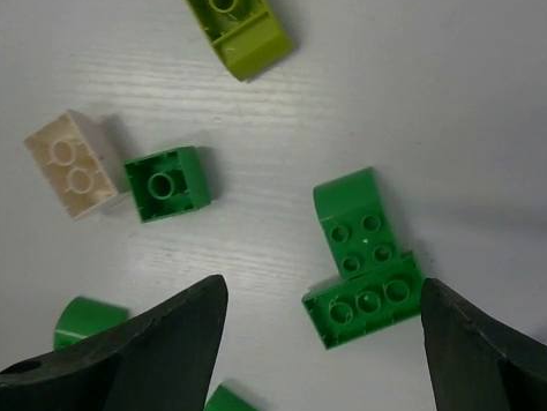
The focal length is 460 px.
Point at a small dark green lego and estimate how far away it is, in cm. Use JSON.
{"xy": [169, 184], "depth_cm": 22.9}
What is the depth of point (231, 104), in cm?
22.8
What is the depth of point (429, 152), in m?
0.224
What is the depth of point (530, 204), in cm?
22.5
